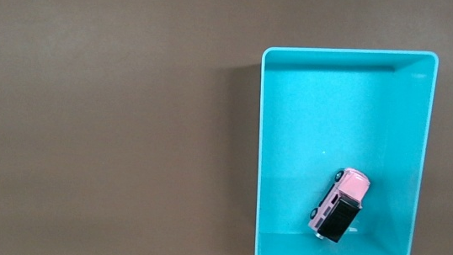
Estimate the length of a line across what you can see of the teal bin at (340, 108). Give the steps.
Real size ≈ 25.0 cm
Opposite edges: (259, 155), (423, 161)
Size in the image = √((423 − 259)² + (161 − 155)²) = 164 px
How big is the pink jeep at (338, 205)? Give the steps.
Real size ≈ 13.1 cm
Opposite edges: (318, 237), (361, 172)
Size in the image = √((361 − 318)² + (237 − 172)²) = 78 px
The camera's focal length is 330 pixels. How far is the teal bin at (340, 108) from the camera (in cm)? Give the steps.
Distance from the camera = focal length × real size ÷ size in the image = 330 × 25.0 ÷ 164 = 50.3 cm
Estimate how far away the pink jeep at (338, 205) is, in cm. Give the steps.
Distance from the camera = focal length × real size ÷ size in the image = 330 × 13.1 ÷ 78 = 55.4 cm
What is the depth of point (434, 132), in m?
0.558
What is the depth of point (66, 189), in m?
0.574
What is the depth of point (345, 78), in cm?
53.8
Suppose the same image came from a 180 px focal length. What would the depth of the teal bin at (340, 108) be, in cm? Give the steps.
Distance from the camera = focal length × real size ÷ size in the image = 180 × 25.0 ÷ 164 = 27.4 cm
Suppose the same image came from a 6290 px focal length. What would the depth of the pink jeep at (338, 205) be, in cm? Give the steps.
Distance from the camera = focal length × real size ÷ size in the image = 6290 × 13.1 ÷ 78 = 1056.4 cm
